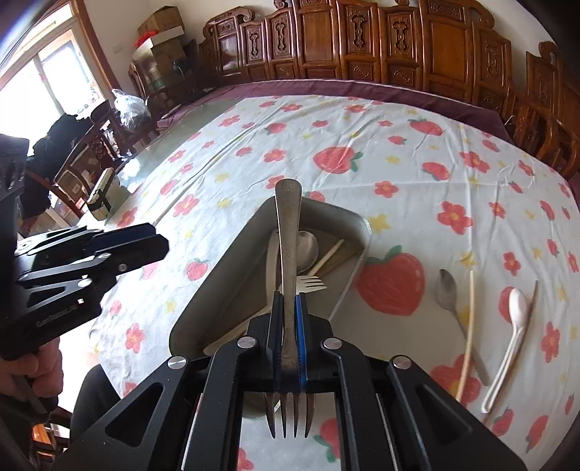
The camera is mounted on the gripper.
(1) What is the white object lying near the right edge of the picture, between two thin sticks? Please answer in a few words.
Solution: A white spoon.
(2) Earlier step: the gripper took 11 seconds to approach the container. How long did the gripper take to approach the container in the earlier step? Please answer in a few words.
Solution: 11 seconds
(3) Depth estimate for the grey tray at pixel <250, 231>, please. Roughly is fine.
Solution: 24 cm
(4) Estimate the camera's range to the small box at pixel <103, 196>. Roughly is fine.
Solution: 43 cm
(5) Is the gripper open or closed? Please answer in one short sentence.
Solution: The gripper is closed.
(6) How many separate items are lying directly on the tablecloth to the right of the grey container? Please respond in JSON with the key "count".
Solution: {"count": 4}
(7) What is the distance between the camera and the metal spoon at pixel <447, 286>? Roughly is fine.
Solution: 19 cm
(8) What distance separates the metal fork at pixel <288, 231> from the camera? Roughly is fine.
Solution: 14 cm
